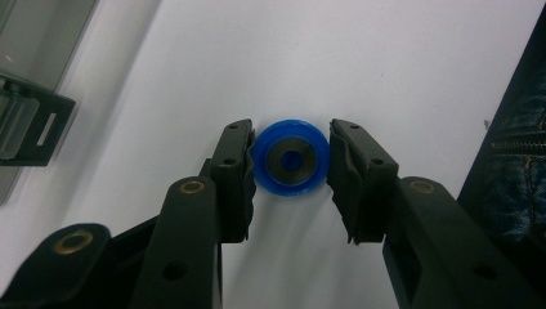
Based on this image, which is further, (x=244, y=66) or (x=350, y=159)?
(x=244, y=66)

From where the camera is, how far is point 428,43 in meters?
0.113

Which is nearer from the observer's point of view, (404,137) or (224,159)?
(224,159)

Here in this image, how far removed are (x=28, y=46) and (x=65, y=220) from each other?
0.209 feet

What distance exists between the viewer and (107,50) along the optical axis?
0.109 meters

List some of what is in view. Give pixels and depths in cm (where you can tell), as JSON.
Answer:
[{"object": "box", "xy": [28, 121], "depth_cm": 8.7}, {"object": "denim sleeve", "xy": [515, 174]}]

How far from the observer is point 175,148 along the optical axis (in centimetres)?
11.0

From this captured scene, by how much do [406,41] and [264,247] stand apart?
101mm

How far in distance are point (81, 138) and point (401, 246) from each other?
0.387 feet

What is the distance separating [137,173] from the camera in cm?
11.0

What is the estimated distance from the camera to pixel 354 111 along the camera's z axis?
0.112m

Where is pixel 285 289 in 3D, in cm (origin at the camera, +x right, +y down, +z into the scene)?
(0.5, 5.4, 11.1)

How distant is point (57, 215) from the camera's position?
109 mm

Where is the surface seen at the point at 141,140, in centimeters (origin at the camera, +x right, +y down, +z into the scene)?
(-5.2, -0.5, 11.0)

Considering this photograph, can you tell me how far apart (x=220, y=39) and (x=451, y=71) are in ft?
0.310

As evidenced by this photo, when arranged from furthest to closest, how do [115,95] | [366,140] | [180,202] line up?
[115,95], [366,140], [180,202]

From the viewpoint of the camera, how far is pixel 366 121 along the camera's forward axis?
11.3 centimetres

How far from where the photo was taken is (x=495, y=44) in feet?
0.375
